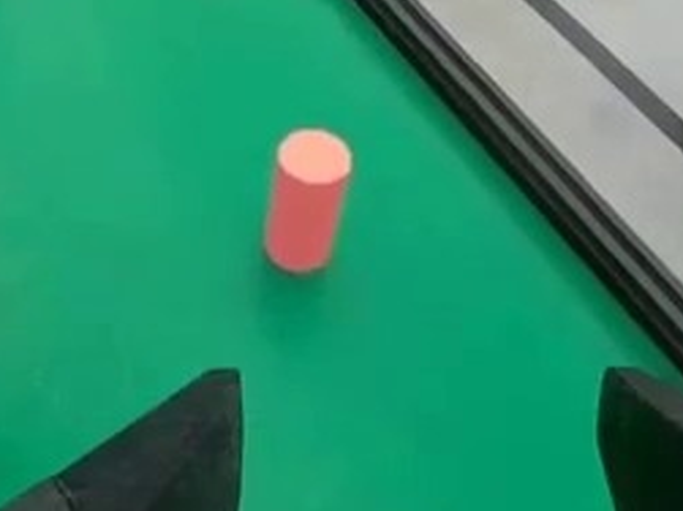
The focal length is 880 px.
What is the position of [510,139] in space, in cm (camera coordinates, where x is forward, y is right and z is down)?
(43.9, 8.4, -5.7)

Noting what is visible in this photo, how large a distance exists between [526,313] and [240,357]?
0.128 m

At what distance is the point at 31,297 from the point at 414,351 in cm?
15.9

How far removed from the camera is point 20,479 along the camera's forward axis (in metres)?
0.313

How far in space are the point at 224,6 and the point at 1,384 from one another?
25.3cm

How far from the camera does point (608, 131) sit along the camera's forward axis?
70.29 inches

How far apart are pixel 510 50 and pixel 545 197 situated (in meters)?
1.548

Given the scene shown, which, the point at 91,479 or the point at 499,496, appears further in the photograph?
the point at 499,496

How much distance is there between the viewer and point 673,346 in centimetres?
38.6

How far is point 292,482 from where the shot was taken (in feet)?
1.075

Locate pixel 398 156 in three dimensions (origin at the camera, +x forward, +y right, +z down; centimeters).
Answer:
(44.0, 2.8, -4.9)

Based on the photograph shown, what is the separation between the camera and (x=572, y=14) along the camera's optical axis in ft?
6.651

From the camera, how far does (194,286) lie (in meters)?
0.374

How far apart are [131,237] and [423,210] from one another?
135 mm

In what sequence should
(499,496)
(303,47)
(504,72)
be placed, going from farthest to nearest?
(504,72) → (303,47) → (499,496)

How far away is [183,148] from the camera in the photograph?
422 mm

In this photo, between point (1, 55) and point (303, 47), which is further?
point (303, 47)

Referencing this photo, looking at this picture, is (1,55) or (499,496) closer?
(499,496)

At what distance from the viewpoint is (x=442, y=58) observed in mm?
468

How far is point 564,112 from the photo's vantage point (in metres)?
1.798

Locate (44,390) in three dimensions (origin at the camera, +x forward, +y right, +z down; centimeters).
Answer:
(33.5, -11.2, 5.1)

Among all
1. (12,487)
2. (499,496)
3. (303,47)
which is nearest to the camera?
(12,487)

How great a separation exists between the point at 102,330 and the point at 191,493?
0.936ft
